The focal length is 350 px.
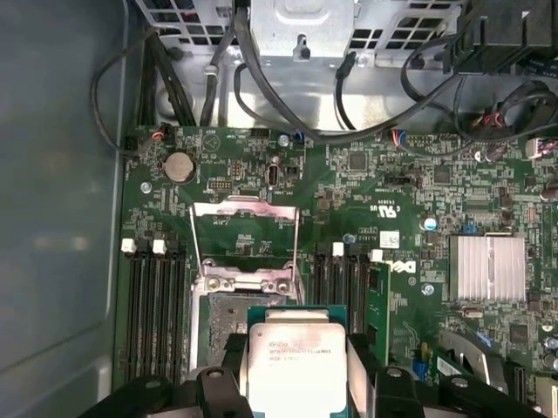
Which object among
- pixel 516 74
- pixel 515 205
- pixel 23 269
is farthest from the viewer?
pixel 515 205

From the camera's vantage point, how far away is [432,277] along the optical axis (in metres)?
0.232

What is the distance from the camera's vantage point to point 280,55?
0.161 meters

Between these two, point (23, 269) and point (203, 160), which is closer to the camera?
point (23, 269)

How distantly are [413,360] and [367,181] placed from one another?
0.123 meters

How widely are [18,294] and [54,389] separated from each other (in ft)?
0.206

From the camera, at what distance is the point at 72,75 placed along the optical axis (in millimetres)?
183

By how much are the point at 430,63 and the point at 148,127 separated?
213 mm

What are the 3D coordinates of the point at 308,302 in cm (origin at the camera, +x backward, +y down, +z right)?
(-23.3, 6.0, 2.1)

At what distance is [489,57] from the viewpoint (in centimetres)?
17.6

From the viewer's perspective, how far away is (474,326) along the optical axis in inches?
9.05

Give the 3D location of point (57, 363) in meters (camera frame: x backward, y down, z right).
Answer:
(-0.179, 0.079, -0.115)

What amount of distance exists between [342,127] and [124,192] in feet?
0.532

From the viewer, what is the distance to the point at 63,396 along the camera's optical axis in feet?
0.612

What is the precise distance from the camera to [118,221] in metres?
0.236

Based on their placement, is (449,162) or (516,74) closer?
(516,74)

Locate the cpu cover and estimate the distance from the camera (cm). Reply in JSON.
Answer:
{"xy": [240, 205], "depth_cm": 23.6}

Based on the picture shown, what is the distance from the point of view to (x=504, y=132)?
0.764 feet
